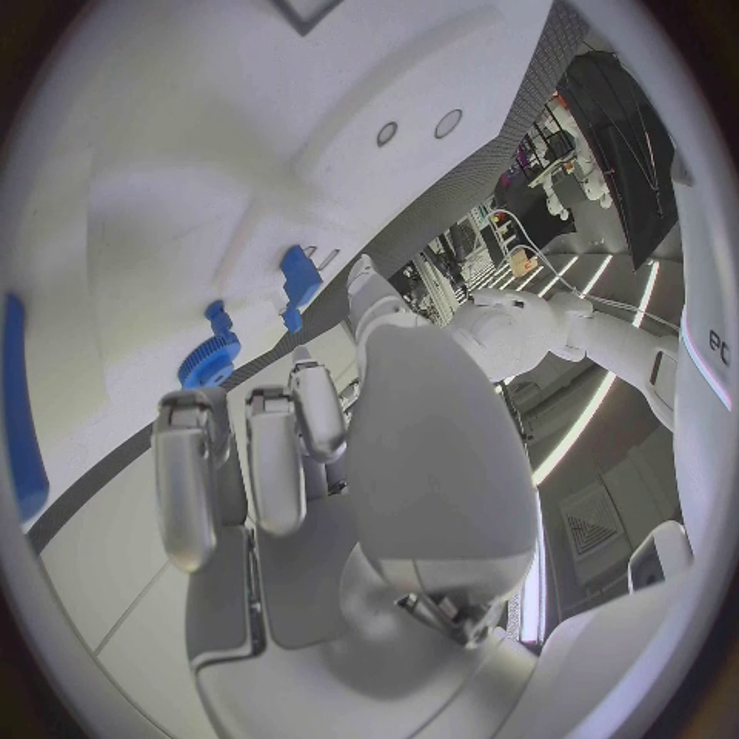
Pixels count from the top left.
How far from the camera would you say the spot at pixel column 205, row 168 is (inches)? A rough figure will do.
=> 2 inches.
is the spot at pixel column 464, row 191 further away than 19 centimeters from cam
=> Yes.
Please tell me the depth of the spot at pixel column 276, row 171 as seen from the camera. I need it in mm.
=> 69 millimeters.
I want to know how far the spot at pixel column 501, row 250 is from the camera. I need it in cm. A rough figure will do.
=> 294 centimeters.
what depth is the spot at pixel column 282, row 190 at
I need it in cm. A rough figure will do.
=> 8 centimeters.
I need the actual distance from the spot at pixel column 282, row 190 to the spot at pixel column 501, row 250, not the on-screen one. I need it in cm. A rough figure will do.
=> 409 centimeters.
